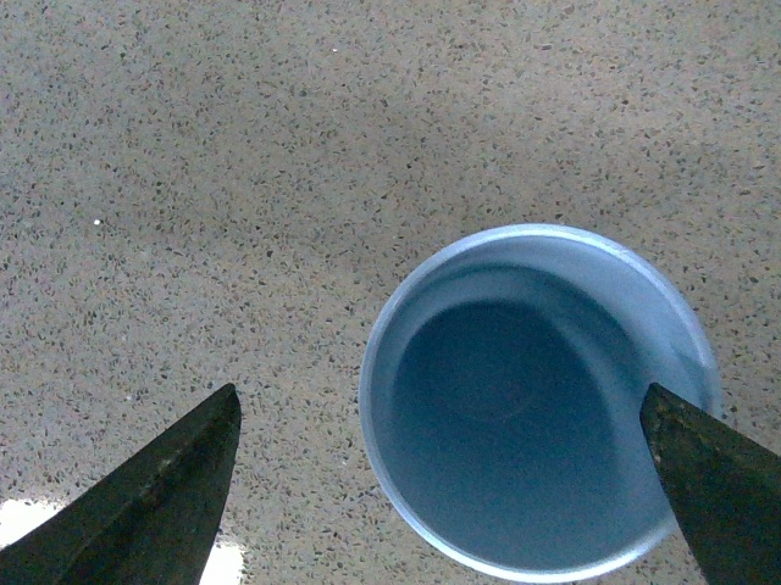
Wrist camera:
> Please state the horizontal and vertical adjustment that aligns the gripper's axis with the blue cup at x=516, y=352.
0.046m right, then 0.056m down.
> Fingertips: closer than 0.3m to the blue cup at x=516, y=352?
Yes.
